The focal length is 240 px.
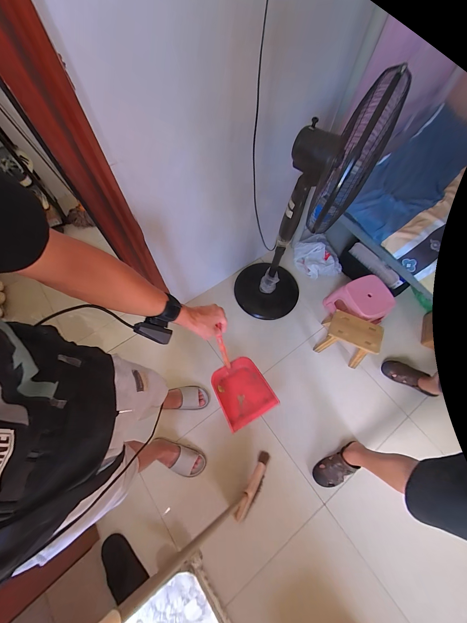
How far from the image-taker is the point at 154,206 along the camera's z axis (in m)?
1.09

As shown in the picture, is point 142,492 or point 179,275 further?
point 179,275

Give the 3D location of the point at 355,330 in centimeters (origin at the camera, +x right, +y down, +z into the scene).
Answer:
(59.9, 9.2, 119.4)

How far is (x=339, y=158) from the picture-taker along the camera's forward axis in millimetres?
693

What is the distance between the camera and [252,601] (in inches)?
38.99

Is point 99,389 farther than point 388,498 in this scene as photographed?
No

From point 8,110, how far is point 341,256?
203.8 cm

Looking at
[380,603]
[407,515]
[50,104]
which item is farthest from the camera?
[407,515]

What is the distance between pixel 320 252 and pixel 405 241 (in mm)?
506

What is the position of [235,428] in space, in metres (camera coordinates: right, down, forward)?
(0.009, 0.522, 1.082)

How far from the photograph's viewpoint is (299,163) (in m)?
0.81

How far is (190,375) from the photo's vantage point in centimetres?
129.8

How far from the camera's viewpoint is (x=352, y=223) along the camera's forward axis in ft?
3.95

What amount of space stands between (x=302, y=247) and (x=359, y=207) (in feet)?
1.52

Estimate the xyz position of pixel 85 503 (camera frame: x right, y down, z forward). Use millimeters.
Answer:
(-248, 322, 409)

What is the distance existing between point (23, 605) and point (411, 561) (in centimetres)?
144.4

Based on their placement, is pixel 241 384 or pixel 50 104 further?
pixel 241 384

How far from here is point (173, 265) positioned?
4.662ft

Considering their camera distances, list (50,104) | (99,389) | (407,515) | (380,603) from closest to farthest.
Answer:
(99,389), (50,104), (380,603), (407,515)

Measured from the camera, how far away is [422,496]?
0.67 meters

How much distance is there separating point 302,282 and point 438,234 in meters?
0.81

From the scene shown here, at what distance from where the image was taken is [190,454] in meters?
1.10

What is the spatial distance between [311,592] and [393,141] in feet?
7.53
